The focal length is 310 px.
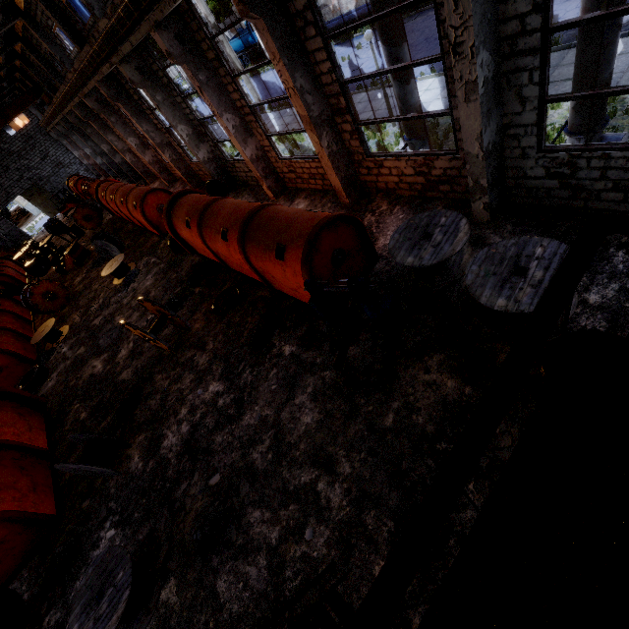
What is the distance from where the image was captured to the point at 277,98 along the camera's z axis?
9.86 m

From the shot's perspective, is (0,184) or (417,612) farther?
(0,184)

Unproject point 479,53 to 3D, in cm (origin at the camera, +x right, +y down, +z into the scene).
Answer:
(265, -420, 506)

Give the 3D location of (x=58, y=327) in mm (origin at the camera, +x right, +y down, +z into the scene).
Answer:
(-14157, 734, 17391)

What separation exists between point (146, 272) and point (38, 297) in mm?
7240

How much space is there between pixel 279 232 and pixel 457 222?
4.07 metres

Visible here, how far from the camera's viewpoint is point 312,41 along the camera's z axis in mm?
7531

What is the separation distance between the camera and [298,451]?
262 inches

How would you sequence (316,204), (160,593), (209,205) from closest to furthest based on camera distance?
(160,593), (209,205), (316,204)

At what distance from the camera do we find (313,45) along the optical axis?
24.9ft

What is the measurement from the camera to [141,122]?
55.7ft

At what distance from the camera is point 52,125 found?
31.6 meters

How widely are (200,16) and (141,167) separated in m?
19.4

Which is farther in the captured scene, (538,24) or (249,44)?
(249,44)

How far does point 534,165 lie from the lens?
260 inches

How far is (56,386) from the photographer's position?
13508mm

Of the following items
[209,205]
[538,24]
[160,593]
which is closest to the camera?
[538,24]

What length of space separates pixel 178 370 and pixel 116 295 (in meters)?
8.69

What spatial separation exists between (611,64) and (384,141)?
332 inches

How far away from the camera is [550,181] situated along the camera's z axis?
6.65 metres

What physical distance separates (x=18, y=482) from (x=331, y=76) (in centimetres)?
1396

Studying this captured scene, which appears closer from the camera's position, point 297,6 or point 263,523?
point 263,523

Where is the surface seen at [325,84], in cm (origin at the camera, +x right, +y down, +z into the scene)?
(30, -605, 825)
